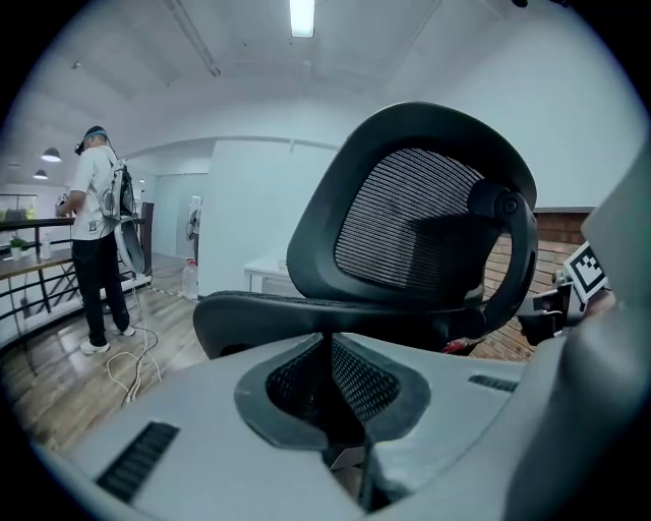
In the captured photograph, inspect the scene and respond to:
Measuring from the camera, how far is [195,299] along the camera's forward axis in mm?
1801

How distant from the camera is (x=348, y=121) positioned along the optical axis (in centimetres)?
155.2

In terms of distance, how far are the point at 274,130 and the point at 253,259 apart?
163.7 cm

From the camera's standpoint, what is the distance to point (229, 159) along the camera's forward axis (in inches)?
61.02

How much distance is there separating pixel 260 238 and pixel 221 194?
2.562 feet

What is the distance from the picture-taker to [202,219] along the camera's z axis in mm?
1647

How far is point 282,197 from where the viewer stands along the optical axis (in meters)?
1.699

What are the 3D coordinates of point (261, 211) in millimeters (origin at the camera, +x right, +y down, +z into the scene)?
(-773, -577, 1706)

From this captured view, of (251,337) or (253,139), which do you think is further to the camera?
(253,139)

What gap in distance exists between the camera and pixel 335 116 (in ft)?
5.009

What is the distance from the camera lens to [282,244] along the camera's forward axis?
179.3cm

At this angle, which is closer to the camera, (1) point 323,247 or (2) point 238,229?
(1) point 323,247

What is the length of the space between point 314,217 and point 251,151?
2134mm

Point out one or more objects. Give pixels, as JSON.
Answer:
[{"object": "backrest", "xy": [428, 229]}]

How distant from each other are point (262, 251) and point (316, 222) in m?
1.816

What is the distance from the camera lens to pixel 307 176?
1.678 metres

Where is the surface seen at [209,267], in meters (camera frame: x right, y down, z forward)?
(-1.571, 0.103, 1.757)

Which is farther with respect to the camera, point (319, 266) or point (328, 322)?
point (319, 266)
